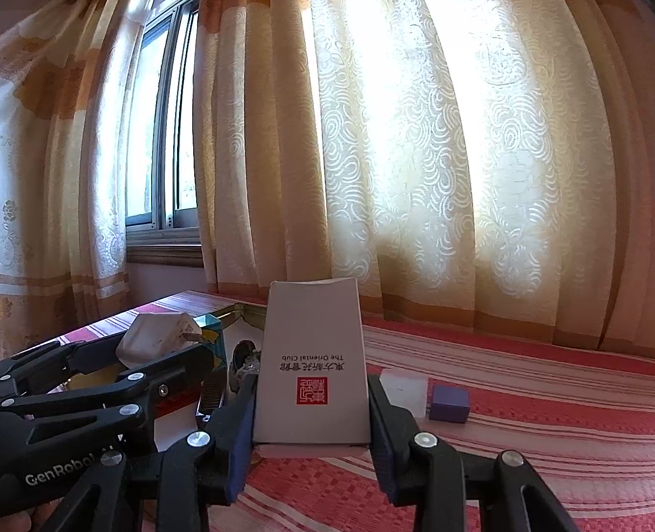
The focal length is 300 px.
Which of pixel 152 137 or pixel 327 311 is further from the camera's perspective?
pixel 152 137

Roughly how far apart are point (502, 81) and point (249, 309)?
0.53m

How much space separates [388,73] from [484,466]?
540 mm

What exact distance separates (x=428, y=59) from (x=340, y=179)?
25.5cm

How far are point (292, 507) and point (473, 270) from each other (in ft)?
1.35

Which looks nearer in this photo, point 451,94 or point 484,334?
point 451,94

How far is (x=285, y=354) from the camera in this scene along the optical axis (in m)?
0.11

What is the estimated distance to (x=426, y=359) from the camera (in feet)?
1.21

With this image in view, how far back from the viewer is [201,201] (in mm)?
630

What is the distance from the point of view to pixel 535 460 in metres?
0.17

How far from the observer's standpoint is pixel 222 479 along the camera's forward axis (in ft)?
0.19

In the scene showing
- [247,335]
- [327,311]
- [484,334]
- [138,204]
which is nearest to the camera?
[327,311]

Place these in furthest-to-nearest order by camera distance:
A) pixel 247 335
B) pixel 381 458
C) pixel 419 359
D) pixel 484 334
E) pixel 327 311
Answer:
pixel 484 334, pixel 247 335, pixel 419 359, pixel 327 311, pixel 381 458

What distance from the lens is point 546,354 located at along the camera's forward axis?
359mm

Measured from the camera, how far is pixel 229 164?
1.819 feet

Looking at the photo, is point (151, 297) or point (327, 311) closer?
point (327, 311)

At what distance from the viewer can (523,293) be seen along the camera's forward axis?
1.318 ft

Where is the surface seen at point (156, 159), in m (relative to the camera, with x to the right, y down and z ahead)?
(-0.560, -0.379, 0.849)

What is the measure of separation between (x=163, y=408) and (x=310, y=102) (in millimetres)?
505

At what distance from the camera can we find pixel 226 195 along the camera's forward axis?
580 mm

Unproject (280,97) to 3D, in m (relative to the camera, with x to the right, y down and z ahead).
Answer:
(-0.079, -0.311, 0.483)

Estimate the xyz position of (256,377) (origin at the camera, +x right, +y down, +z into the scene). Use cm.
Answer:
(-2.7, 4.3, 10.8)

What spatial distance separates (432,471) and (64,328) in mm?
1290
